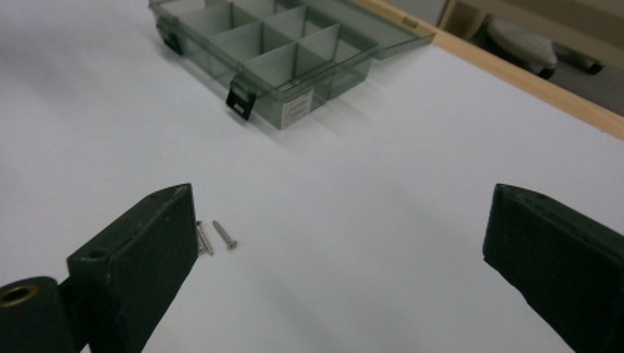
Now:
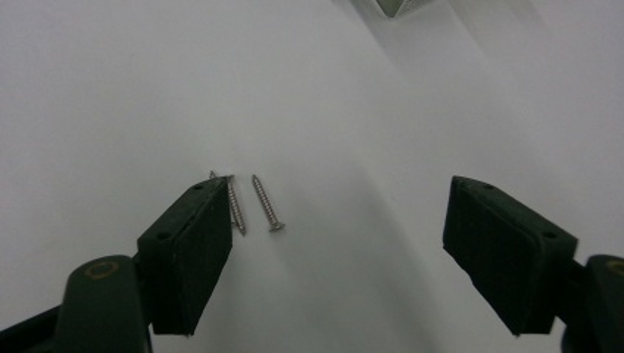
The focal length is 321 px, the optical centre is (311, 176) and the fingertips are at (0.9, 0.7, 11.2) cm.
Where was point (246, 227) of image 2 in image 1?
[213, 250]
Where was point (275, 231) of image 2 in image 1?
[232, 248]
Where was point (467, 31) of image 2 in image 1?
[326, 128]
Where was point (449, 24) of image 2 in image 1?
[314, 127]
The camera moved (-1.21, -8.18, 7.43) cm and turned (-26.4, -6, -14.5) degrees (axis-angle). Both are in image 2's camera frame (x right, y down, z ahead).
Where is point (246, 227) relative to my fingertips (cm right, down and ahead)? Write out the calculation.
In image 1: (213, 250)
Lens distortion: small
Without the rotation = (213, 250) rotated by (26.4, 6, 14.5) degrees = (251, 78)
Shift in y = 78 - 227 = -149 px
Pixels from centre = 78 - 176 = -98 px
Depth = (focal length * move down - pixels from centre * move ahead) / shift = (321 * (-8.18) - (-98) * 7.43) / (-149) = (-2625.78 - (-728.14)) / (-149) = -1897.64 / (-149) = 12.7 cm
Right of the camera = (x - centre x) * depth / focal length = (246 - 311) * 12.7 / 321 = -2.6 cm
Down from the camera = (y - centre y) * depth / focal length = (227 - 176) * 12.7 / 321 = 2.0 cm
Offset = (right, down, depth) - fingertips = (-2.6, 2.0, 12.7) - (0.9, 0.7, 11.2) = (-3.5, 1.3, 1.5) cm
If I closed now, would that point be between the fingertips? no
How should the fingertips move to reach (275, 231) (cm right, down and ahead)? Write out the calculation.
In image 1: (232, 248)
Lens distortion: small
Without the rotation = (232, 248) rotated by (26.4, 6, 14.5) degrees = (270, 81)
Shift in y = 81 - 231 = -150 px
Pixels from centre = 81 - 176 = -95 px
Depth = (focal length * move down - pixels from centre * move ahead) / shift = (321 * (-8.18) - (-95) * 7.43) / (-150) = (-2625.78 - (-705.85)) / (-150) = -1919.93 / (-150) = 12.8 cm
Right of the camera = (x - centre x) * depth / focal length = (275 - 311) * 12.8 / 321 = -1.4 cm
Down from the camera = (y - centre y) * depth / focal length = (231 - 176) * 12.8 / 321 = 2.2 cm
Offset = (right, down, depth) - fingertips = (-1.4, 2.2, 12.8) - (0.9, 0.7, 11.2) = (-2.3, 1.5, 1.6) cm
If I closed now, would that point be between the fingertips? no
